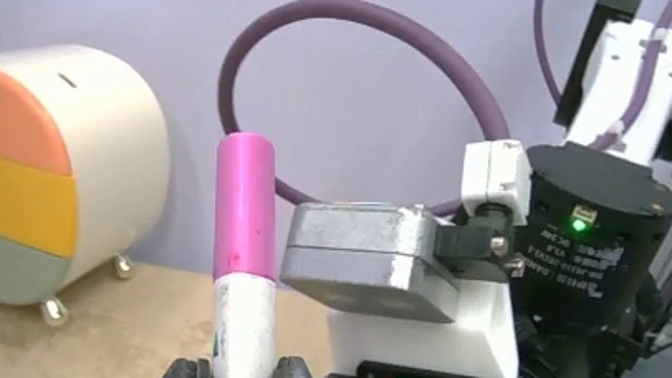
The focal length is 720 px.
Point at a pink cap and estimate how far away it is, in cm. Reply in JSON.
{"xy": [245, 151], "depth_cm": 14.9}
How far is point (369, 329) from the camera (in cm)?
21.8
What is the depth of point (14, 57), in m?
0.68
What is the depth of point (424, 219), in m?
0.18
